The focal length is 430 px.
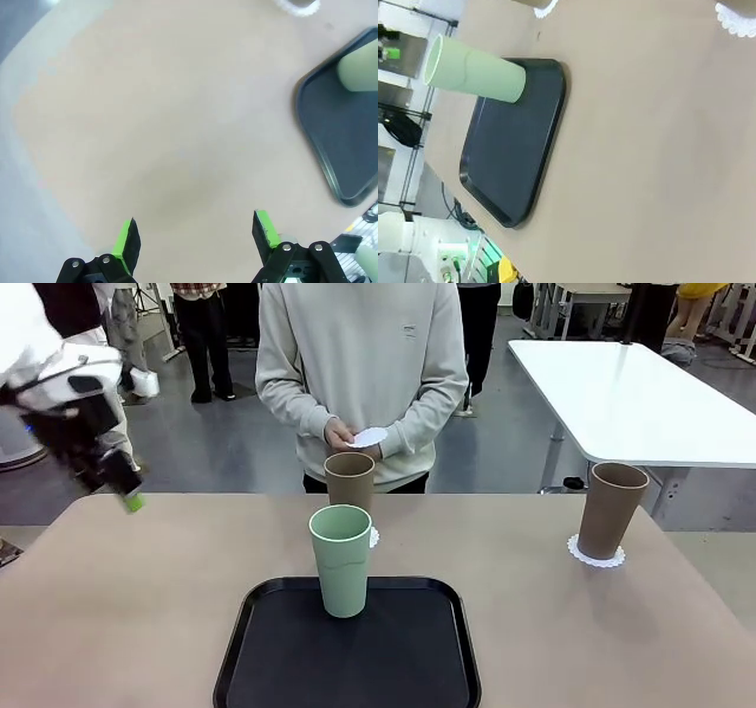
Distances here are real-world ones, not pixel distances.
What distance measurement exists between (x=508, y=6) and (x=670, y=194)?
64.5 cm

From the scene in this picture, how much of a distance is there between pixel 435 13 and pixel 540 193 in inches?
158.19

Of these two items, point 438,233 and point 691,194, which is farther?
point 438,233

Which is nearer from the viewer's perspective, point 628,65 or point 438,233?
point 628,65

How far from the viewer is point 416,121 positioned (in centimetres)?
433.4

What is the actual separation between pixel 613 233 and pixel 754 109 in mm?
201

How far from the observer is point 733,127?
361mm

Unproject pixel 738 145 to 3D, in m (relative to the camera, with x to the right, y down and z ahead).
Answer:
(0.147, 0.002, 0.353)

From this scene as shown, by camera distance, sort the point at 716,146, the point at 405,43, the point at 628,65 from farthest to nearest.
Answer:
the point at 405,43
the point at 628,65
the point at 716,146

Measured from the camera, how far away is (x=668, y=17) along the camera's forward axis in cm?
46.7

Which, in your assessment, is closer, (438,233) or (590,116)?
(590,116)

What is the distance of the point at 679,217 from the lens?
15.30 inches

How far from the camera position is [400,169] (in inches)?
171.83

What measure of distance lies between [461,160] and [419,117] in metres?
3.723

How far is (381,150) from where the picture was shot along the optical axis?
422.4 cm

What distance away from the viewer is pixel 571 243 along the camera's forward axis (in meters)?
0.517

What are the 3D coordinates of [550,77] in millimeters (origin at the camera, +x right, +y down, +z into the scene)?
(-25, -96, 645)

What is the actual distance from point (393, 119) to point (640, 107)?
409.1cm

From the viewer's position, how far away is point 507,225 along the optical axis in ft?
2.093

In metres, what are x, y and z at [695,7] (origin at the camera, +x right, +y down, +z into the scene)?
(0.136, -0.143, 0.433)

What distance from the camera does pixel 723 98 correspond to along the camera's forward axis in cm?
37.8

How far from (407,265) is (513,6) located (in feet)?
14.340

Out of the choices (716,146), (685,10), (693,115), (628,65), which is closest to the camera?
(716,146)
